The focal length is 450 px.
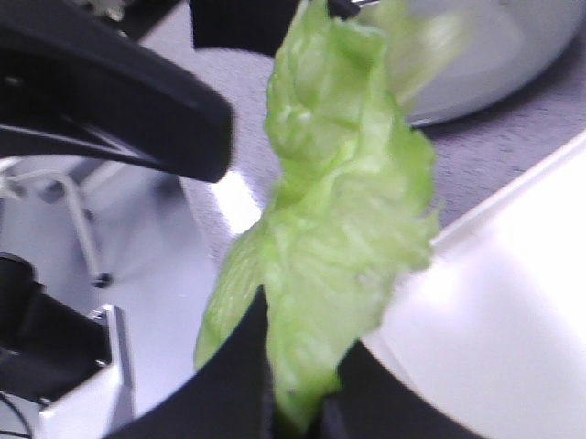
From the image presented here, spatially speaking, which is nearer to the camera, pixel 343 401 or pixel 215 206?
pixel 343 401

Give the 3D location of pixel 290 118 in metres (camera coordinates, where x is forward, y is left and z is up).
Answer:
(0.105, 0.000, 0.020)

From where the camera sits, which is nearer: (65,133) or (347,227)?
(347,227)

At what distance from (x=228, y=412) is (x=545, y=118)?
1.208ft

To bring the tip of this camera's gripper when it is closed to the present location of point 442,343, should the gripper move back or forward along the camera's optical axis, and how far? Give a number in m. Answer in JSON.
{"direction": "forward", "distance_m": 0.152}

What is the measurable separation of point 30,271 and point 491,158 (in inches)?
17.17

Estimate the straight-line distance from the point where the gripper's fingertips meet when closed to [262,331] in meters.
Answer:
0.03

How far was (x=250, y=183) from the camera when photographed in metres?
0.45

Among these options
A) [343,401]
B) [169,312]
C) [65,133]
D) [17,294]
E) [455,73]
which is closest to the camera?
[343,401]

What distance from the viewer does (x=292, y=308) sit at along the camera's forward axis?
8.6cm

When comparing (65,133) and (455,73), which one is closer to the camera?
(65,133)

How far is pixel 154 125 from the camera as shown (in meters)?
0.10

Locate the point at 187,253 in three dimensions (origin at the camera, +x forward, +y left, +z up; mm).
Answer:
(1479, 344, -161)

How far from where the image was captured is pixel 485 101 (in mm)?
329

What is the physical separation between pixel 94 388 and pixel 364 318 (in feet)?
1.53

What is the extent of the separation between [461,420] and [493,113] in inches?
9.63

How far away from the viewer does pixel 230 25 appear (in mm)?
169

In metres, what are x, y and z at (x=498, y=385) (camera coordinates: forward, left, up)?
(0.248, -0.112, -0.098)

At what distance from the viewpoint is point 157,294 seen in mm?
1477

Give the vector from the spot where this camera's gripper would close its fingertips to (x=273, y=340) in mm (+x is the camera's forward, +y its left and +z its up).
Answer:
(-35, 4, 4)

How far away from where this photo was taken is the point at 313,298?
86 millimetres

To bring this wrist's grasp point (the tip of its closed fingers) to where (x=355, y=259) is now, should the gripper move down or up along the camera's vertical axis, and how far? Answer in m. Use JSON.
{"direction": "up", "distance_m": 0.020}

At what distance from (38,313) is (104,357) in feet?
0.29

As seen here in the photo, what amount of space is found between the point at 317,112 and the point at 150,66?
0.04 metres

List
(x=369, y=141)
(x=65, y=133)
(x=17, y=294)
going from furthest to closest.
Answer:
(x=17, y=294) → (x=65, y=133) → (x=369, y=141)

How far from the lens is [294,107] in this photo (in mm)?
105

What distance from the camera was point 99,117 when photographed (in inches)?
4.24
